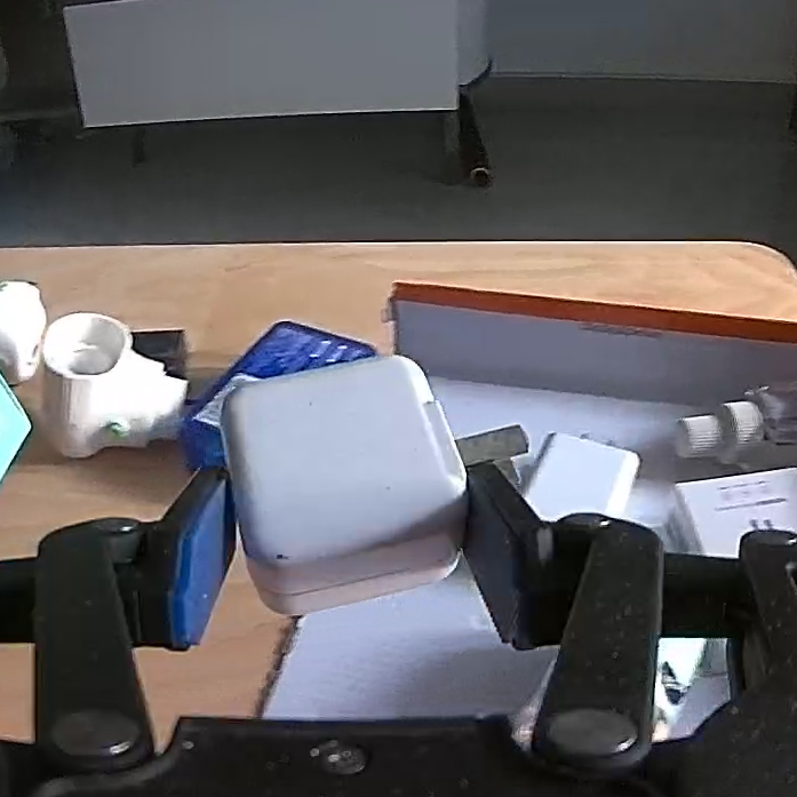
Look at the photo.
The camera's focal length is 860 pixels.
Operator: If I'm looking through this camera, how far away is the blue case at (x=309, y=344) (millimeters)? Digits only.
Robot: 394
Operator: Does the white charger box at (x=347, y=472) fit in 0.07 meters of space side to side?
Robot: Yes.
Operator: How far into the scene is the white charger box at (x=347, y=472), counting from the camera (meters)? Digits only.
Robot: 0.126
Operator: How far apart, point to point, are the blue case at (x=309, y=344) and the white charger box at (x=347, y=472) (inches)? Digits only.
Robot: 10.5
